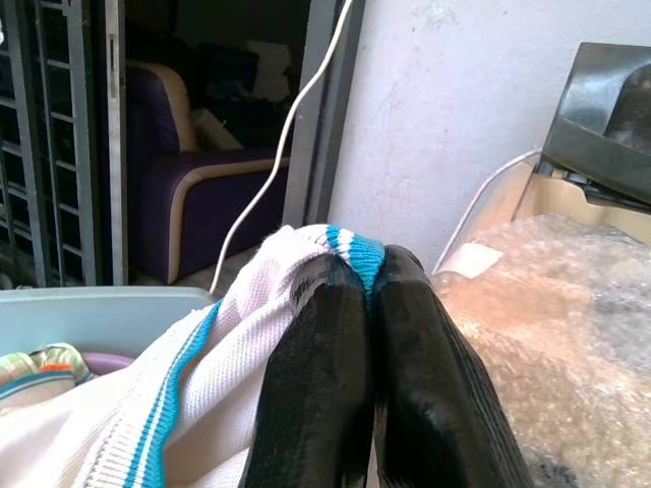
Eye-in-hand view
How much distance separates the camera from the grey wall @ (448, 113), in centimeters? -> 76.4
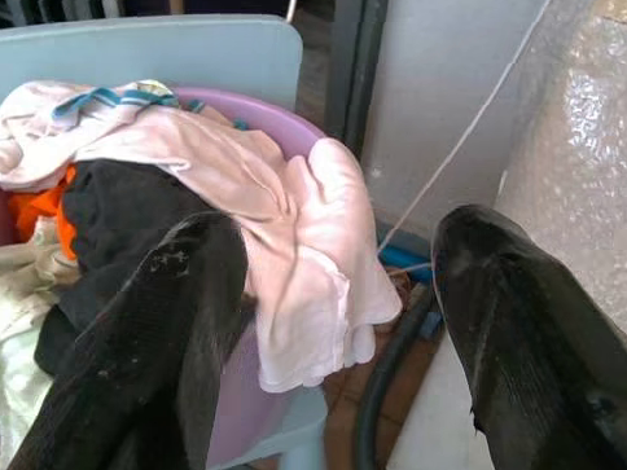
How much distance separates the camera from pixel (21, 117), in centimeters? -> 47.3
